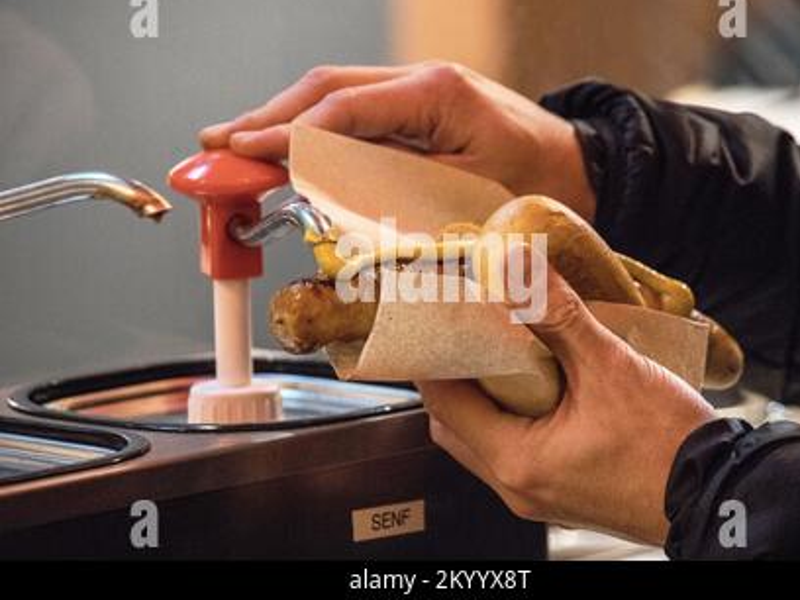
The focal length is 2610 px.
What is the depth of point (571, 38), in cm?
132.9
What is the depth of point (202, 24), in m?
1.17
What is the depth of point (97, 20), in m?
1.13
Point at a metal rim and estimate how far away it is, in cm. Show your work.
Position in the image: (177, 371)
Edges: (8, 399), (416, 402)
Size in pixels = √((416 - 8)² + (402 - 399)²) = 408 px
Actual size ≈ 17.0 cm
Depth = focal length × actual size / size in pixels = 2610 × 17.0 / 408 = 108.8 cm
